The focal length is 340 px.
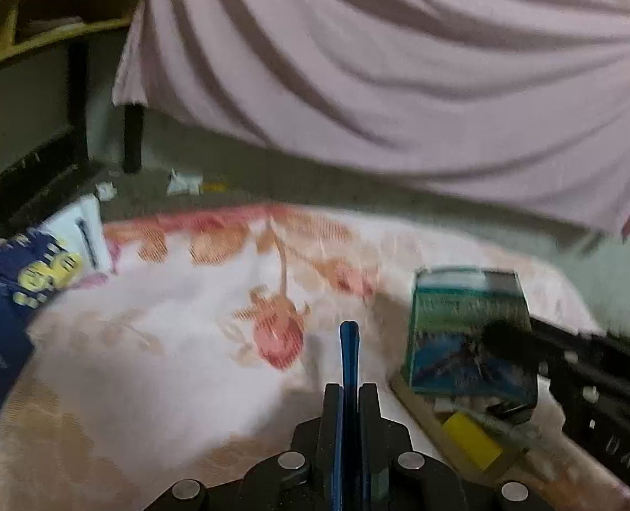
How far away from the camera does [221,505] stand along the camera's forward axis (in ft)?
0.191

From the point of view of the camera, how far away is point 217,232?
0.193m

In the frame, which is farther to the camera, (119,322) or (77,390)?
(119,322)

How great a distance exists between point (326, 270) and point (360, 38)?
80.6 centimetres

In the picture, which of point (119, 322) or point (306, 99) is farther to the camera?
point (306, 99)

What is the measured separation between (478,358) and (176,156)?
1.163 meters

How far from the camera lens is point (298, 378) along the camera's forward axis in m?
0.133

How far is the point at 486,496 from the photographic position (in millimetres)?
55

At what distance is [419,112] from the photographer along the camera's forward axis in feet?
2.726

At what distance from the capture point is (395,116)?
843 mm

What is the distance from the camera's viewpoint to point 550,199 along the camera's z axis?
0.889 m

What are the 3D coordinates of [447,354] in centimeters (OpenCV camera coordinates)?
(6.0, 4.4, 14.1)

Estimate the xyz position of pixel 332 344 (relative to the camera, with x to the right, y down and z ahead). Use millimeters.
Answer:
(8, 42, 156)

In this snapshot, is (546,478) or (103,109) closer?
(546,478)

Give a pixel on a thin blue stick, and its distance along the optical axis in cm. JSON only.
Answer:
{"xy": [348, 345], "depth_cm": 12.7}

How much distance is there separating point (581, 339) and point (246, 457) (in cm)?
16.5

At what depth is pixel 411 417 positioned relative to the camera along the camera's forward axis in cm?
13.2

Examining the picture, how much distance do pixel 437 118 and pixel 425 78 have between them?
0.390ft
